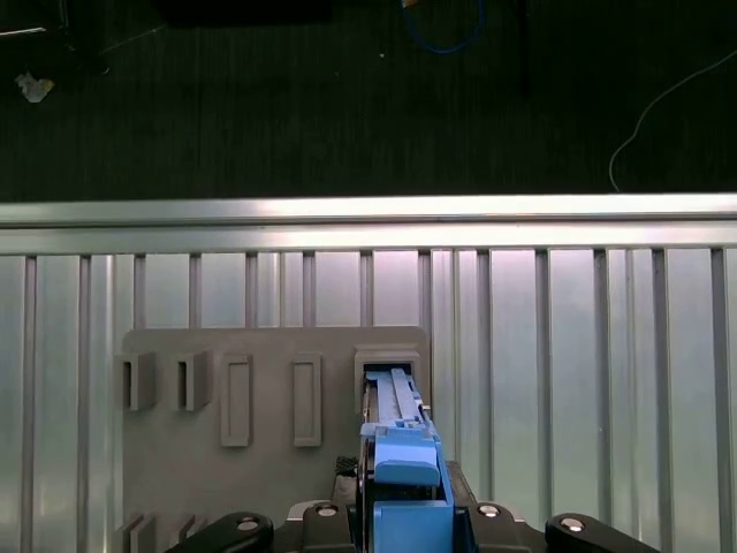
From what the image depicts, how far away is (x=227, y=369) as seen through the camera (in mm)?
297

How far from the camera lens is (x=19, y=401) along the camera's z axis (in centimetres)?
31.3

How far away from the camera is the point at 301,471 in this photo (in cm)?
30.1

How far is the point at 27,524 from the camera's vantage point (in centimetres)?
31.2

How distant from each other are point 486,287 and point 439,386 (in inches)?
2.95

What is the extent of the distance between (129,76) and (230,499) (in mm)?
1209

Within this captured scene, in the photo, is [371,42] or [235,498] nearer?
[235,498]

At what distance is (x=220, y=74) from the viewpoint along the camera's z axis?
1.15m

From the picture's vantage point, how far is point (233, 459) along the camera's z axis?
0.30 m

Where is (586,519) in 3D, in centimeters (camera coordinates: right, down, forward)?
(5.0, 5.5, 10.4)

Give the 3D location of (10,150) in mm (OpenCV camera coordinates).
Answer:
(-929, -342, 1168)

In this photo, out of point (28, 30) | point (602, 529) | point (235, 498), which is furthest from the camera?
point (28, 30)

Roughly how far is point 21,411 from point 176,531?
5.45 inches

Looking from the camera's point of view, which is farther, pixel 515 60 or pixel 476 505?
pixel 515 60

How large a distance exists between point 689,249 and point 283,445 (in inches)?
12.00

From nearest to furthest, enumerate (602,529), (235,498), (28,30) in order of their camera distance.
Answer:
(602,529) → (235,498) → (28,30)

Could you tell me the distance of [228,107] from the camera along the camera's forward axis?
115.0cm

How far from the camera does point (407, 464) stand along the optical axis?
120 mm

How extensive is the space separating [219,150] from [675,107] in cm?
115.2

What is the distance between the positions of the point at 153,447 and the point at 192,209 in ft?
0.54

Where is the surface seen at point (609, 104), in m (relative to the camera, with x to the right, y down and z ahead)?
(0.605, -0.447, 1.134)

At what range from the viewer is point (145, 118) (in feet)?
3.79
